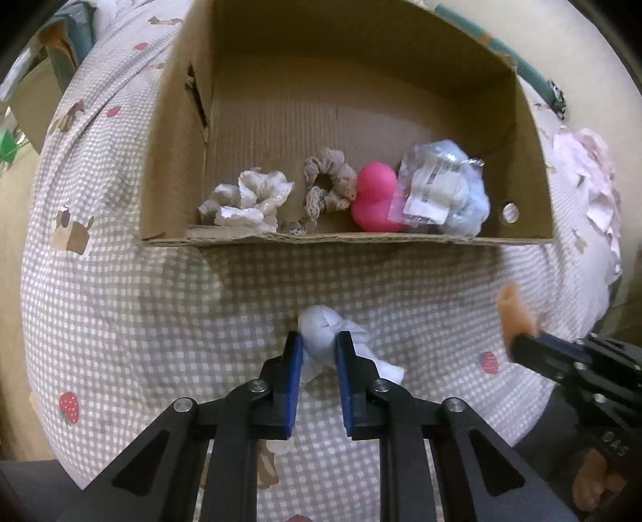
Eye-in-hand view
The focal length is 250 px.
Along the camera's viewing axis, the point at [257, 120] is one hundred sixty-three millimetres out.
Out of the point at [308, 137] and the point at [232, 195], closest to the camera is the point at [232, 195].
Out of the point at [531, 296] and the point at [290, 210], closest to the camera is the point at [290, 210].
The point at [261, 475] appears at a camera distance of one hundred six millimetres.
